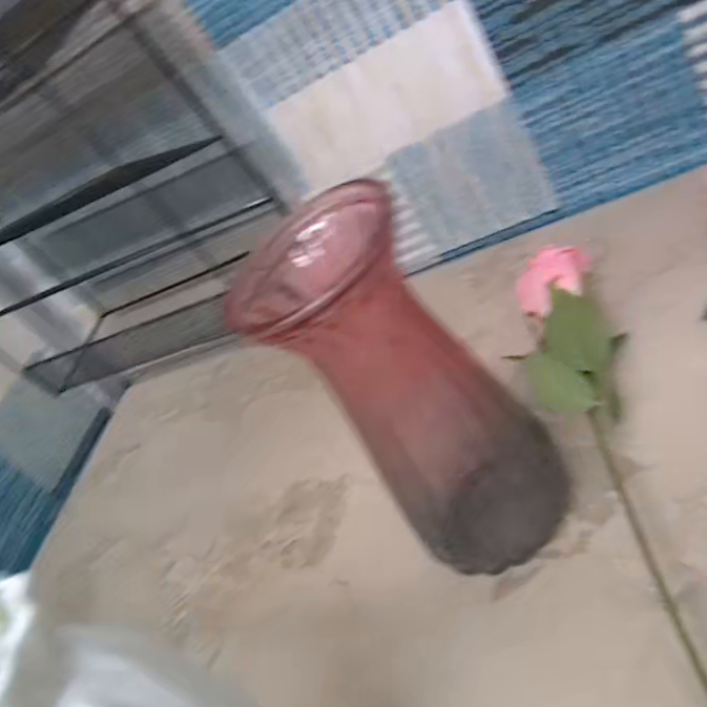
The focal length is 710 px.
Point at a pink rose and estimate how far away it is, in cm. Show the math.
Location: (562, 268)
Edge pixels: (518, 298), (587, 256)
Size in the image = √((587 − 518)² + (298 − 256)²) = 81 px
Actual size ≈ 5.8 cm
Distance from the camera = focal length × actual size / size in the image = 710 × 5.8 / 81 = 50.8 cm
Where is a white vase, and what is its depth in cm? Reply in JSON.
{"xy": [92, 705], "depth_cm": 22.7}
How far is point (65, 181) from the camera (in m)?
0.73
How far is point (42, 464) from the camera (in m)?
0.87
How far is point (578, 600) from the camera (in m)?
0.39
